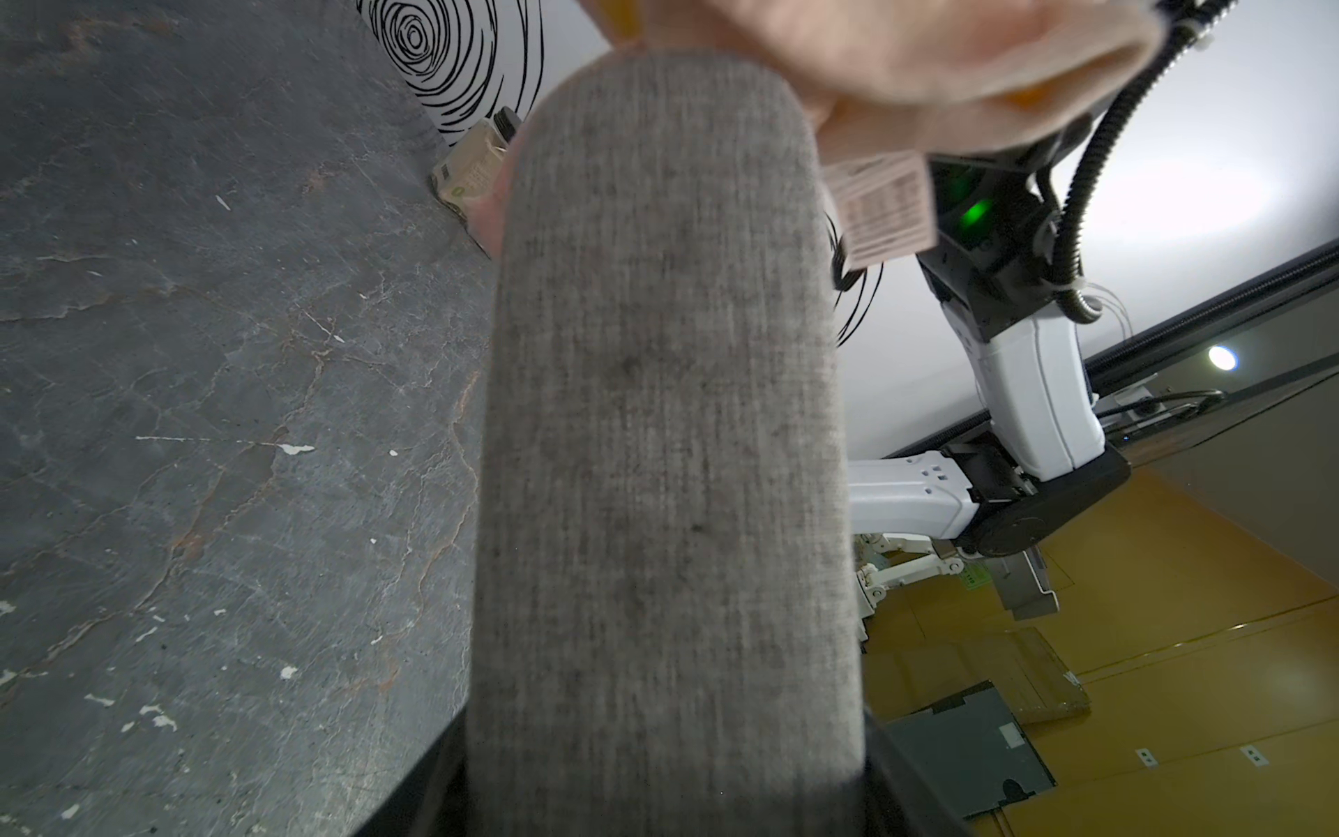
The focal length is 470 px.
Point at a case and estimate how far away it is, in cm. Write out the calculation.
Pixel: (666, 434)
Edge pixels: (482, 444), (842, 444)
Span in pixels = 842 - 482 = 360 px
Actual span ~ 5.2 cm
Distance from the camera = focal length * actual span / span in pixels = 470 * 5.2 / 360 = 6.8 cm
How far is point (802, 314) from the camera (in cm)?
6.6
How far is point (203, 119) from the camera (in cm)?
28.9
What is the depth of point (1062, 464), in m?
0.38
